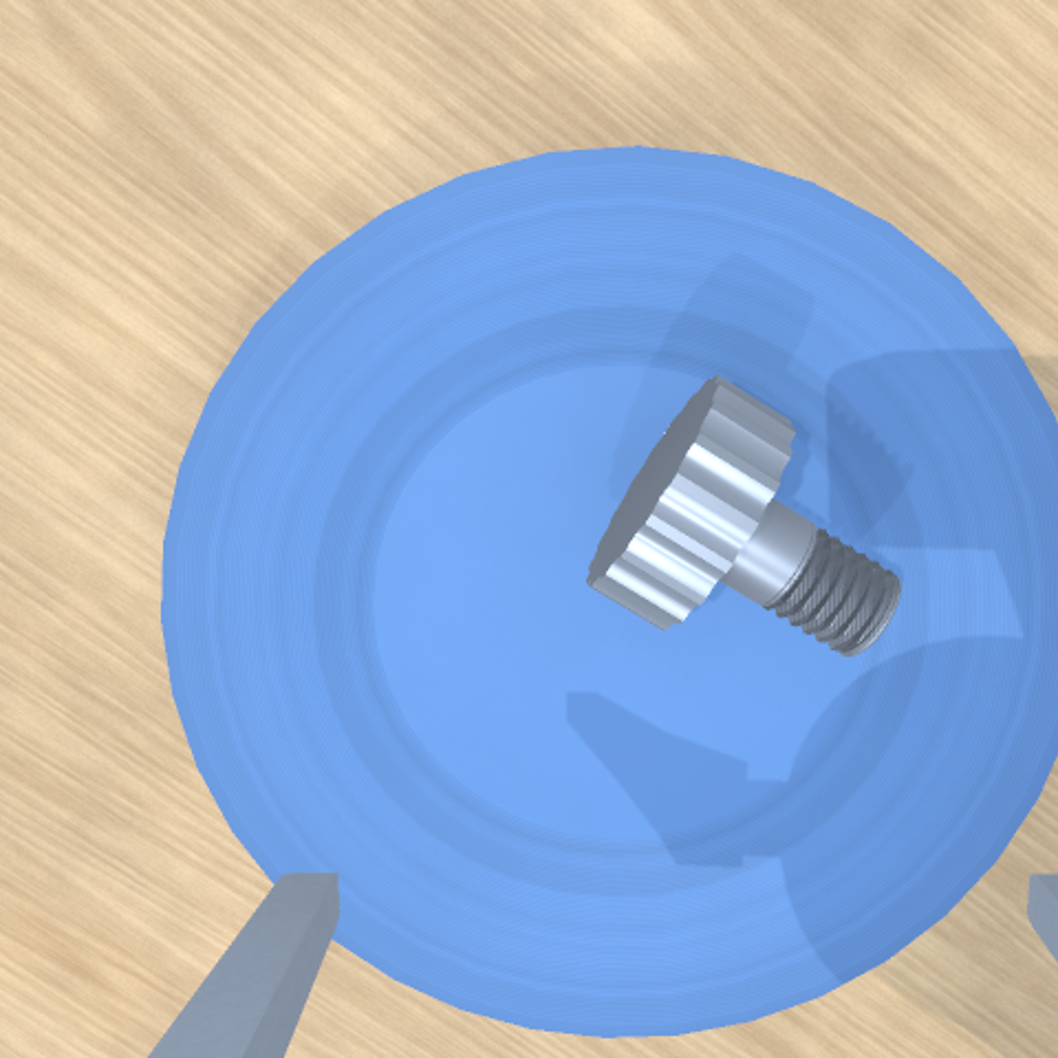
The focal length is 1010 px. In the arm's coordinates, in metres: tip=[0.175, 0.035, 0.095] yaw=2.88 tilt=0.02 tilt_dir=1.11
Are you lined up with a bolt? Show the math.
Bolt: pixel (717, 512)
Where the gripper would land: (637, 600)
Offset right in the image ≈ 0.012 m
Offset up in the image ≈ 0.030 m
Image right, in the arm's axes = (cos(yaw), sin(yaw)) = (cos(2.88), sin(2.88)) = (-0.966, 0.259)
Image up, in the arm's axes = (-sin(yaw), cos(yaw)) = (-0.259, -0.966)
Move = offset right × image right + offset up × image up = 0.012 × (-0.966, 0.259) + 0.030 × (-0.259, -0.966) = (-0.019, -0.026) m
Target = tip + move = (0.175, 0.035) + (-0.019, -0.026) = (0.156, 0.009) m
Distance to move = √((-0.019)² + (-0.026)²) = 0.032 m
Lined up (within 0.02 m)? 0.032 ≥ 0.02, so no
